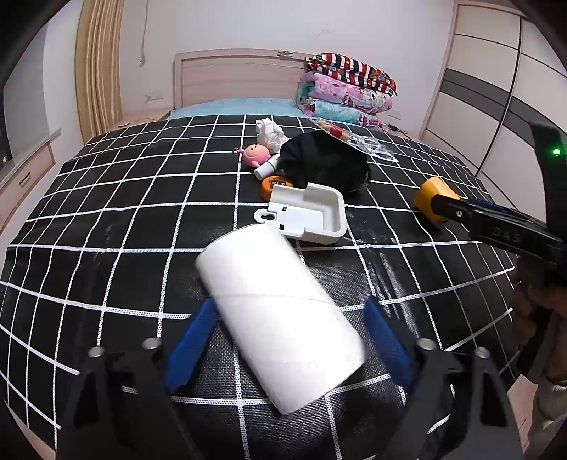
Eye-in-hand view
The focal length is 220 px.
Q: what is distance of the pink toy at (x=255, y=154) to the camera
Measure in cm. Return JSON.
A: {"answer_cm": 21.6}
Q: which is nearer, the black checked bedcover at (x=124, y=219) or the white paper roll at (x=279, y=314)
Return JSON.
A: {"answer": "white paper roll"}
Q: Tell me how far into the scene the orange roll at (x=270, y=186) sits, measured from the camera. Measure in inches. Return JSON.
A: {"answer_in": 7.6}
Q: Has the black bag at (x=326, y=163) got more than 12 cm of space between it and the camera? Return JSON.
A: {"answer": true}
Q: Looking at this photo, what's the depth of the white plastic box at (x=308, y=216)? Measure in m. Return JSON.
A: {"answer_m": 0.182}
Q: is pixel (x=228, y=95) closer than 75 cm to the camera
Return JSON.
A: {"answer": false}
